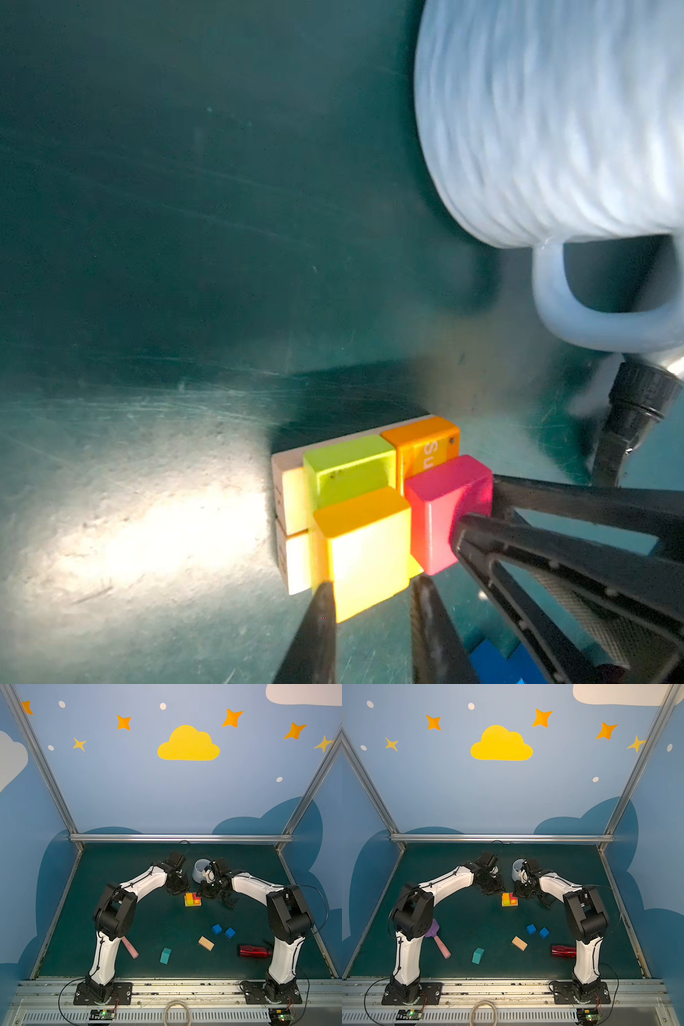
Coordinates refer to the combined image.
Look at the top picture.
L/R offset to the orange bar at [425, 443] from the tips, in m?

About 0.021 meters to the right, I think.

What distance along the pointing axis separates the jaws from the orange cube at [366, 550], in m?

Around 0.024 meters forward.

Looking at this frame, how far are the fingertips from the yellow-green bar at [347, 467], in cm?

I estimate 4.1 centimeters.

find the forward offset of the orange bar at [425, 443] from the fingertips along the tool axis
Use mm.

Roughly 55 millimeters ahead of the tips.

